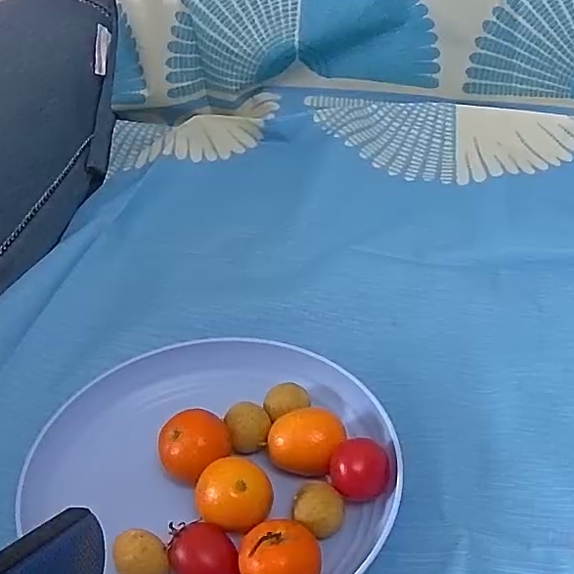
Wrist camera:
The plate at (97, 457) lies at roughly 384 millimeters from the camera.
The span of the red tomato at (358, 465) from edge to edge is 30 millimeters.
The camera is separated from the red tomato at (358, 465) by 346 millimeters.
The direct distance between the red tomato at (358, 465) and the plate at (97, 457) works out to 146 millimeters.
